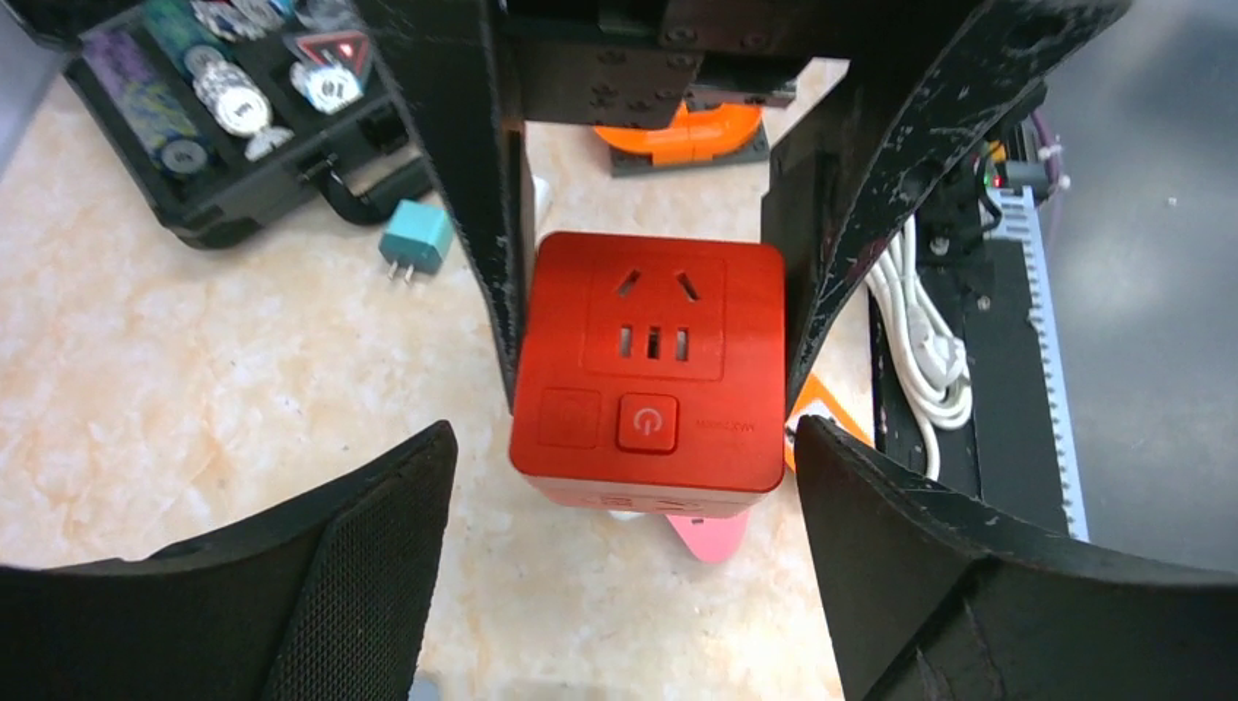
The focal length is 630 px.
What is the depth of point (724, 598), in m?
0.395
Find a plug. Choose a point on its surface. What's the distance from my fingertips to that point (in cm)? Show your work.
Where the fingertips would meet: pixel (629, 432), depth: about 14.9 cm
Plug: pixel (415, 244), depth: about 45.9 cm
Ahead = object depth - fingertip depth = 45.9 - 14.9 = 31.0 cm
Right of the fingertips: about -15.6 cm
Down from the fingertips: about -9.6 cm
Straight-line distance = sqrt(ahead^2 + right^2 + down^2) = sqrt(31.0^2 + (-15.6)^2 + (-9.6)^2) = 36.0 cm
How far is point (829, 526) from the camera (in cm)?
12.4
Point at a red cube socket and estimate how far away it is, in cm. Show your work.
Position in the image: (647, 419)
Edges: (520, 366), (783, 384)
Size in pixels = sqrt((783 - 520)^2 + (384 - 366)^2) = 264 px
Physical size: about 5.9 cm
Depth = focal length * physical size / size in pixels = 630 * 5.9 / 264 = 14.1 cm
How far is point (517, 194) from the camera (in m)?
0.127
